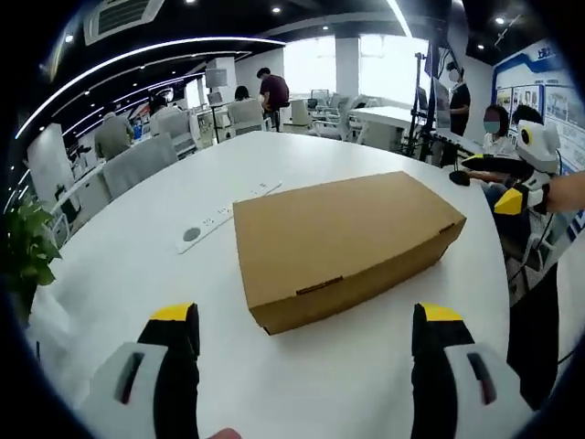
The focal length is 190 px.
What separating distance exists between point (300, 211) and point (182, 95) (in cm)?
355.3

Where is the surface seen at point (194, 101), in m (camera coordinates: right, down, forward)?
(-3.616, -4.071, 4.705)

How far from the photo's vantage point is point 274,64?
431.3 centimetres

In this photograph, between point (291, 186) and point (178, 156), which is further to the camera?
point (178, 156)

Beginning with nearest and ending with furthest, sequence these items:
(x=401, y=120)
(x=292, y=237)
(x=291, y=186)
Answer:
(x=292, y=237), (x=291, y=186), (x=401, y=120)

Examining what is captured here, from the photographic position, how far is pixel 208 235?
341mm

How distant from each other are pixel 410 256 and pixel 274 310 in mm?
152

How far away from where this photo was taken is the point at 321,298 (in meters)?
0.166

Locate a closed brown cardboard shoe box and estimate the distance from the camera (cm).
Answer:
[343,242], 18.8 cm

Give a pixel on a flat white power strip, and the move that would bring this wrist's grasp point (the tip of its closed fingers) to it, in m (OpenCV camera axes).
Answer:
(224, 218), offset (-0.162, -0.062, 0.257)

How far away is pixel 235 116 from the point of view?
2.293 metres

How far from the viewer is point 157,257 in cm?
29.4

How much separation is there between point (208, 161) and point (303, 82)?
5.187 metres

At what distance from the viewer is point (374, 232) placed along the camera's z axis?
0.197m

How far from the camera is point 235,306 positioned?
0.232 m

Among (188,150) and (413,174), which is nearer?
(413,174)

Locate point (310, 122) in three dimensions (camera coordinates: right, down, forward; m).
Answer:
(0.170, -2.432, 4.184)

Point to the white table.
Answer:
(137, 265)

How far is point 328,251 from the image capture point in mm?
181

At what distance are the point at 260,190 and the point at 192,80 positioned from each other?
724.1 centimetres
